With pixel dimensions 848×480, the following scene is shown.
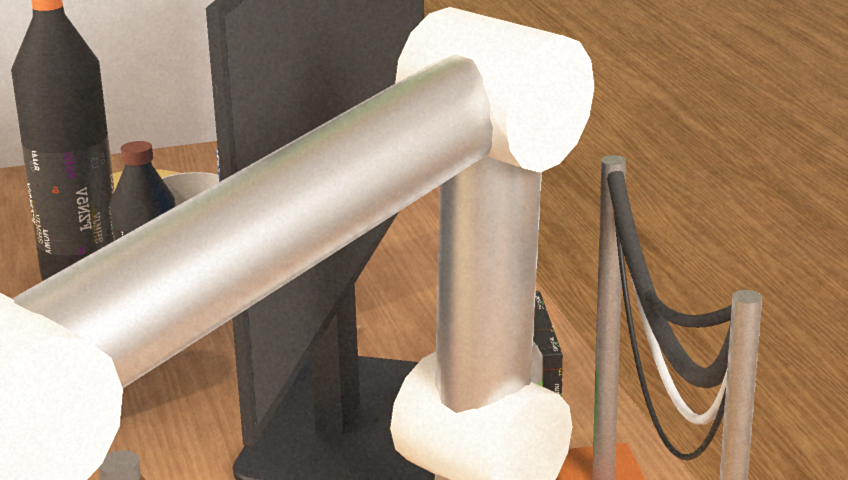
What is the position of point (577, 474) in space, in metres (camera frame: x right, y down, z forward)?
(0.127, 0.193, 1.288)

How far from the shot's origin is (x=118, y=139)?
1979mm

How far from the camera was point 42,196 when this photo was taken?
1605 mm

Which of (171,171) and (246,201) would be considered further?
(171,171)

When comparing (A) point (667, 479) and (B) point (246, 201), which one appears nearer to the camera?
(B) point (246, 201)

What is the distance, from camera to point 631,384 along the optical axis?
109.34 inches

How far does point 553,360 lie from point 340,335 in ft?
0.61

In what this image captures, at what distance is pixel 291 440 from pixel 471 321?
1.180ft

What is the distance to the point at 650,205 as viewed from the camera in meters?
3.47

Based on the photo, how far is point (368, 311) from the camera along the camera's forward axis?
158.6 cm

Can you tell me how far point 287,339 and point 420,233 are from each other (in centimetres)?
61.2

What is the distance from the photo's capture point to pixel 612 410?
48.90 inches

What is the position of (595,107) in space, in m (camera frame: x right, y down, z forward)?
(0.442, -0.342, 4.027)

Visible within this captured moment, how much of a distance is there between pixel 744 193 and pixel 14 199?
2.05 metres

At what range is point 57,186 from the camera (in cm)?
159.4

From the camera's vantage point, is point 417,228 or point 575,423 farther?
point 417,228

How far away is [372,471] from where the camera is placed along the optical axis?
1308mm

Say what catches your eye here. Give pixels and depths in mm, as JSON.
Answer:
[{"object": "bottle", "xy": [63, 139], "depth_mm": 1573}]
